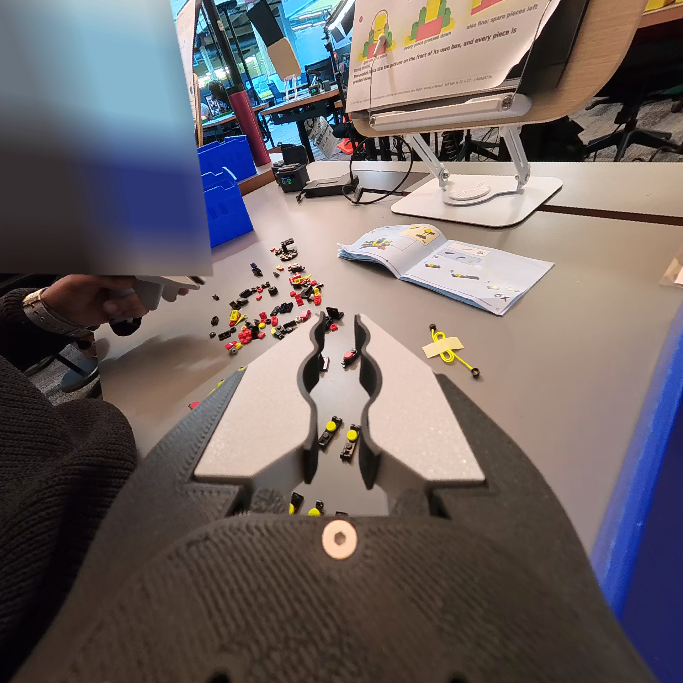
Prompt: Is it pixel (619,61) or the white stand @ (476,196) that's closer to the camera?
Response: Pixel (619,61)

Prompt: Is pixel (486,222) nearer to the camera than pixel (534,100), or the other way round?
Response: Pixel (534,100)

Prompt: Figure out whether pixel (601,115) or pixel (675,673) is nearer the camera.
Response: Pixel (675,673)

